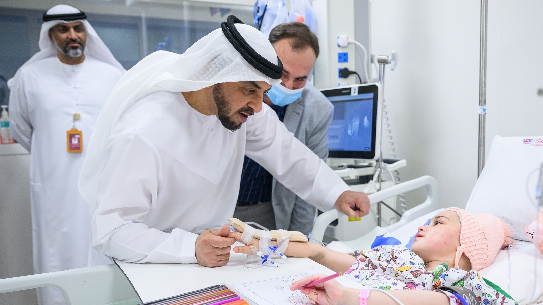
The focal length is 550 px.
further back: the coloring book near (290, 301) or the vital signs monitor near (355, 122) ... The vital signs monitor
